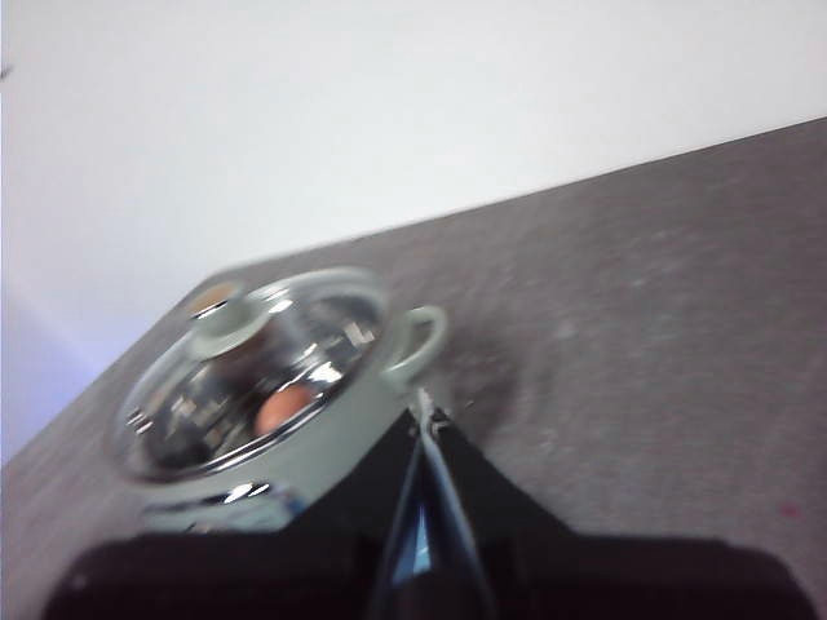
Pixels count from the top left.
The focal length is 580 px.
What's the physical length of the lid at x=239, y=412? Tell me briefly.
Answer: 8.9 inches, roughly.
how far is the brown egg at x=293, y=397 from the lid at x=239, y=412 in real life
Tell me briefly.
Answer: About 2.2 inches apart.
